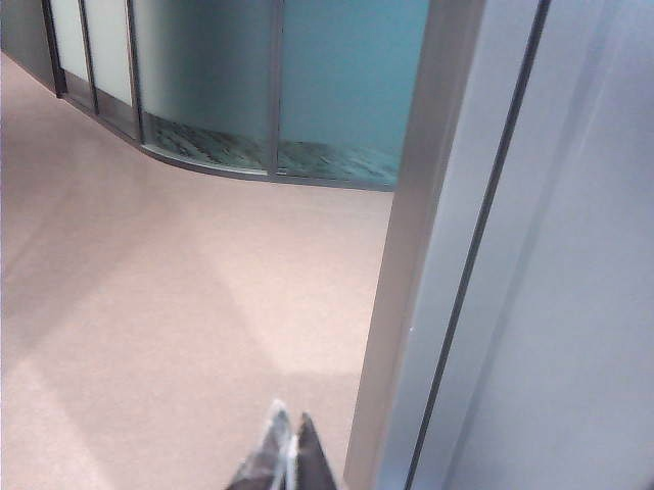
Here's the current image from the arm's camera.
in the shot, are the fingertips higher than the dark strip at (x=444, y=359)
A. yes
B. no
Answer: B. no
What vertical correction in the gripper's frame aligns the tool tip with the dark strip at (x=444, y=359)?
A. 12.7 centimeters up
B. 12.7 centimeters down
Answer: B. 12.7 centimeters down
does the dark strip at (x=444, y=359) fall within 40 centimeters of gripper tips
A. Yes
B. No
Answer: A. Yes
